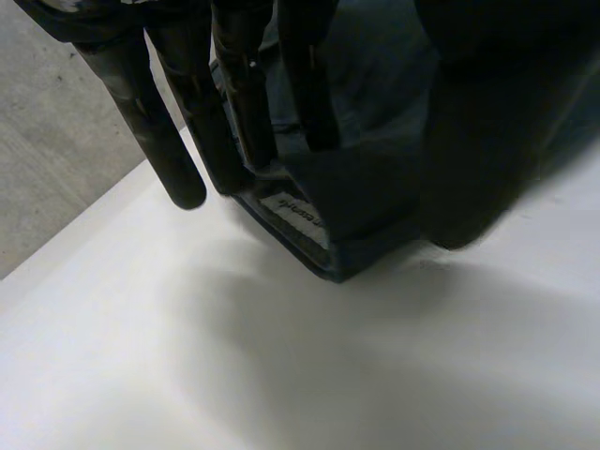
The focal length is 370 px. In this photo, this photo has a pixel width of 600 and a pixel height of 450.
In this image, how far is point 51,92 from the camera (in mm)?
495

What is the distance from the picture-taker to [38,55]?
482 mm

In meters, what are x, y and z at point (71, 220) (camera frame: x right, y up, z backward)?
(-0.324, 0.010, -0.516)

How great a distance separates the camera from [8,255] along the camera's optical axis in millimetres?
471

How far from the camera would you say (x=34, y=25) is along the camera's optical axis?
478 mm

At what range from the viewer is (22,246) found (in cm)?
48.1

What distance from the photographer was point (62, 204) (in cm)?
51.0

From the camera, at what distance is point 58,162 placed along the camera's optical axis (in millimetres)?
505

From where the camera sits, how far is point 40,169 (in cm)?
49.1

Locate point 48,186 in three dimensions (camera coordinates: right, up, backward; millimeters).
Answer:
(-345, 57, -498)

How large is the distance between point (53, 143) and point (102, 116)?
3.09 inches

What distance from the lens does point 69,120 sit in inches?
20.12

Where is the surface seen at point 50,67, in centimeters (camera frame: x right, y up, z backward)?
(-33.8, 21.8, -49.2)
